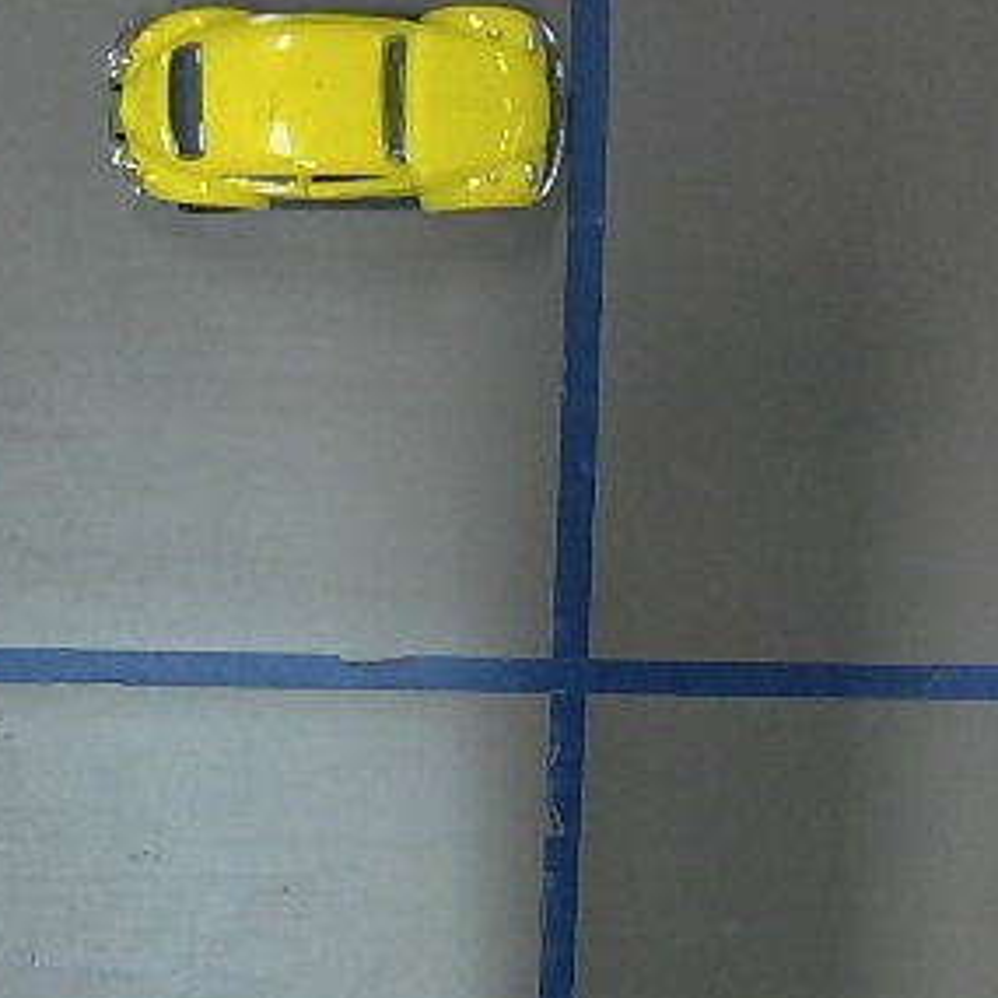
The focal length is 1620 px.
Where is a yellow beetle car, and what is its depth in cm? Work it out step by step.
Location: (236, 110)
Edge pixels: (113, 108), (562, 108)
Size in pixels = 562 - 113 = 449 px
Physical size ~ 11.0 cm
Depth = focal length * physical size / size in pixels = 1620 * 11.0 / 449 = 39.7 cm
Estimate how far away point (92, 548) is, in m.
0.441
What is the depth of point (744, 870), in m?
0.463
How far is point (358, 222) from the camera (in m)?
0.422
